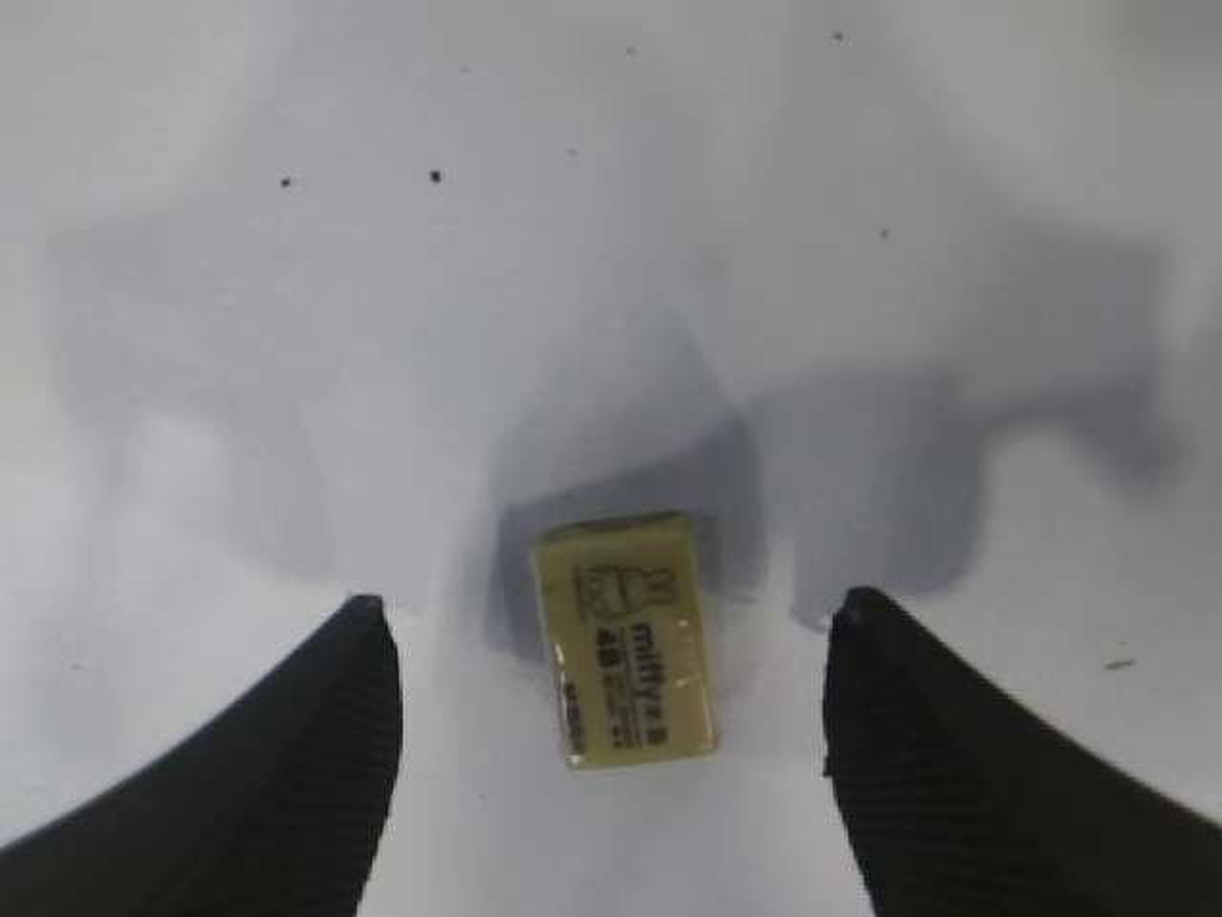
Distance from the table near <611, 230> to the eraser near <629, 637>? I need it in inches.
2.1 inches
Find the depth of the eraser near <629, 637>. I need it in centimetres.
12.4 centimetres
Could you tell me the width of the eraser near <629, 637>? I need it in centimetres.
2.1 centimetres
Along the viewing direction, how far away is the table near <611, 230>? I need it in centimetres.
12.7 centimetres
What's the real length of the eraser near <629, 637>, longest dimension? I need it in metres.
0.033 metres
